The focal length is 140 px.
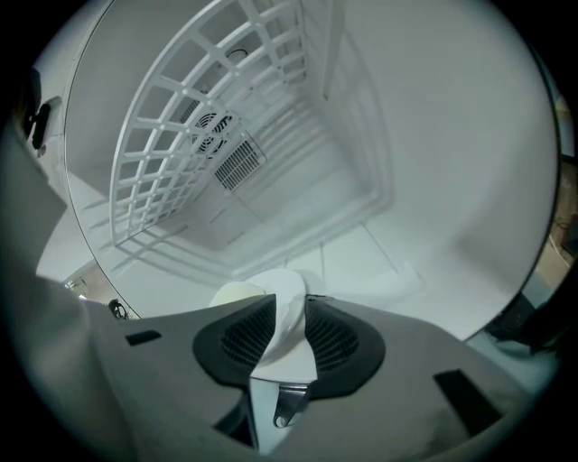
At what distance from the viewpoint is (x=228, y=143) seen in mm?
193

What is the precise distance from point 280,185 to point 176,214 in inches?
9.46

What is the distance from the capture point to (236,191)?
0.237m

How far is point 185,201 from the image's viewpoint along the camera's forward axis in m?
0.255

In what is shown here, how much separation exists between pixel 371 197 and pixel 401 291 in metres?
0.157

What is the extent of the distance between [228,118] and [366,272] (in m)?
0.289

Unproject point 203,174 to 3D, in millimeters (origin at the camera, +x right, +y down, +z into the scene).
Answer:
(-165, -105, 224)

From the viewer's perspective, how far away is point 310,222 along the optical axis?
0.237 m

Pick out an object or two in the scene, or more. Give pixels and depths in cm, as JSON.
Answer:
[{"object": "vent", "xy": [237, 164], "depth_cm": 21.5}]

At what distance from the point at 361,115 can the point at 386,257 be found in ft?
0.453

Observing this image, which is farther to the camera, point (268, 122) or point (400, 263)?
point (268, 122)

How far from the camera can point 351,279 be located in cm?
11.6

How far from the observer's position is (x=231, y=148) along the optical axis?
0.665ft

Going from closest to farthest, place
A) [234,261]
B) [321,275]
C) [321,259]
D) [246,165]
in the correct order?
[321,275] < [321,259] < [246,165] < [234,261]

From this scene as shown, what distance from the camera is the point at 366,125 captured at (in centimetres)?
10.7

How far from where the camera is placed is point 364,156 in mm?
158

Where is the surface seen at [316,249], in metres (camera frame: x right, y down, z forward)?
(0.038, 0.029, 0.197)

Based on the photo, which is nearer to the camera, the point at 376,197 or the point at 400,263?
the point at 400,263
